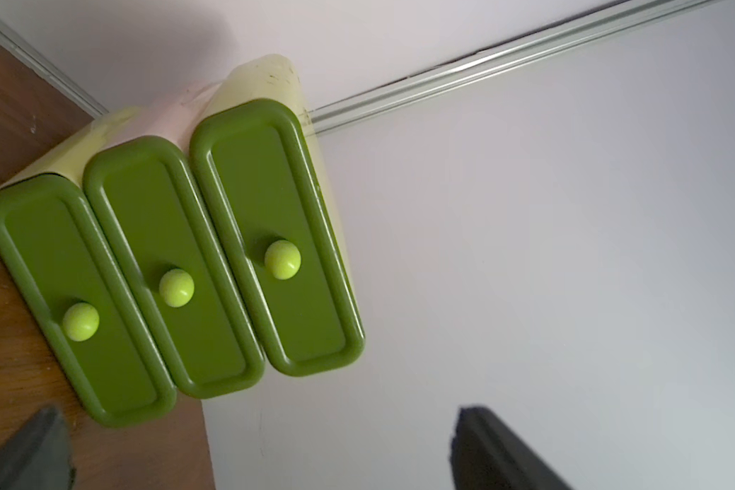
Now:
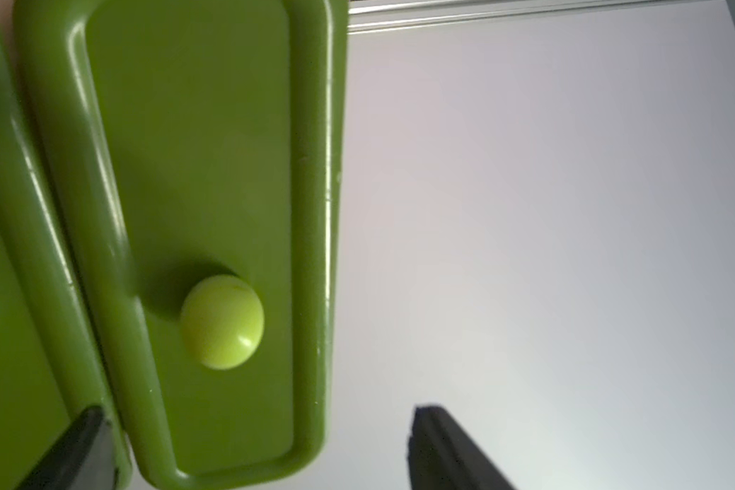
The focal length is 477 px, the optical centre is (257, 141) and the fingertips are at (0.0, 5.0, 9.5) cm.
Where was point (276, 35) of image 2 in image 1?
[275, 139]
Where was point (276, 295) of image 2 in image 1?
[306, 246]
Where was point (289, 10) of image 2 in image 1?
[277, 130]
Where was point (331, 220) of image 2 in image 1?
[322, 209]
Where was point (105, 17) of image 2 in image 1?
[216, 147]
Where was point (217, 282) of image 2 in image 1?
[277, 243]
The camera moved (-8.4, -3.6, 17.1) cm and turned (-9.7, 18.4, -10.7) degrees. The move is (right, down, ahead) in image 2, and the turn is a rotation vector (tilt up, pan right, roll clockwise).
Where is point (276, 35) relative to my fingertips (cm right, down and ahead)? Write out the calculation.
Same point in image 1: (275, 139)
Lens distortion: small
Corrected for the turn = (275, 139) rotated by (9.7, -18.4, 10.7) degrees = (126, 44)
Disparity in x = 126 - 276 = -150 px
Pixels from centre = 126 - 257 = -131 px
Depth = (focal length · move right - pixels from centre · move ahead) / disparity = (477 · (-8.4) - (-131) · 17.1) / (-150) = (-4006.8 - (-2240.1)) / (-150) = -1766.7 / (-150) = 11.8 cm
Right of the camera = (x - centre x) · depth / focal length = (276 - 257) · 11.8 / 477 = 0.5 cm
Down from the camera = (y - centre y) · depth / focal length = (35 - 141) · 11.8 / 477 = -2.6 cm
Offset = (right, down, depth) - fingertips = (0.5, -2.6, 11.8) - (0.0, 5.0, 9.5) = (0.5, -7.6, 2.3) cm
Would the fingertips close on that exact spot? no
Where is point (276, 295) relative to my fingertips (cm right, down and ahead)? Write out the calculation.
Same point in image 1: (306, 246)
Lens distortion: small
Corrected for the turn = (306, 246) rotated by (9.7, -18.4, 10.7) degrees = (139, 158)
Disparity in x = 139 - 276 = -137 px
Pixels from centre = 139 - 257 = -118 px
Depth = (focal length · move right - pixels from centre · move ahead) / disparity = (477 · (-8.4) - (-118) · 17.1) / (-137) = (-4006.8 - (-2017.8)) / (-137) = -1989 / (-137) = 14.5 cm
Right of the camera ≈ 0.6 cm
Down from the camera ≈ 4.4 cm
Offset = (right, down, depth) - fingertips = (0.6, 4.4, 14.5) - (0.0, 5.0, 9.5) = (0.6, -0.6, 5.0) cm
Would the fingertips close on that exact spot? no
